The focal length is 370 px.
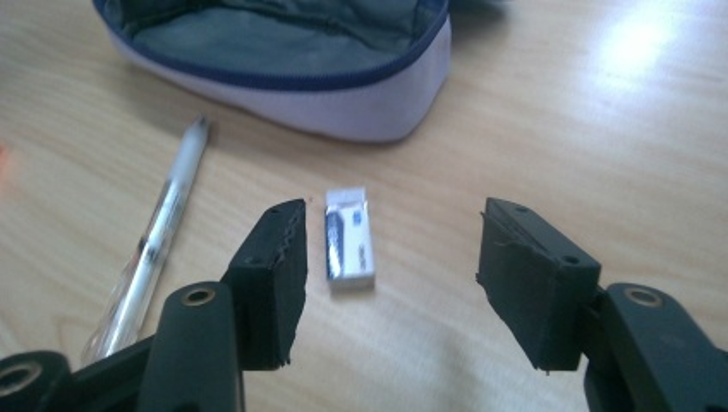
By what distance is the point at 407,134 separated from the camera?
0.20 m

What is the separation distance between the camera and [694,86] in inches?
8.35

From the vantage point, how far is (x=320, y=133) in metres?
0.19

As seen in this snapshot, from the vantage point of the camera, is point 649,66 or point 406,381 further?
point 649,66

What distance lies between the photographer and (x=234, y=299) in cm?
7.0

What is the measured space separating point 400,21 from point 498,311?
209 mm

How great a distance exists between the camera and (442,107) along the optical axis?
21.3 cm

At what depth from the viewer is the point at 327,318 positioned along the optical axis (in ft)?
0.46

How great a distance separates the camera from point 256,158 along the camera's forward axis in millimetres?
194

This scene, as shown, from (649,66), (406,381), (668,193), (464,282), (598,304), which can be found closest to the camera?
(598,304)

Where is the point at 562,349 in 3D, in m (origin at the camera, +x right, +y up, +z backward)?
(0.039, -0.028, -0.072)

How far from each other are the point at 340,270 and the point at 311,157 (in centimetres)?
7.4

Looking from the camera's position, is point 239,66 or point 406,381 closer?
point 406,381

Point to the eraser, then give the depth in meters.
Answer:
(351, 242), 0.146 meters

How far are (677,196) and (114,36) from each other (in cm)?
29.8

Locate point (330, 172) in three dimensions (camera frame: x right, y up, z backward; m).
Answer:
(-0.016, 0.016, -0.185)

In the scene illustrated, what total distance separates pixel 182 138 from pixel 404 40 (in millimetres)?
149

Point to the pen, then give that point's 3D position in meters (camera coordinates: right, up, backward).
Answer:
(160, 241), at (-0.084, -0.015, -0.155)

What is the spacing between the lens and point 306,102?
6.56 inches
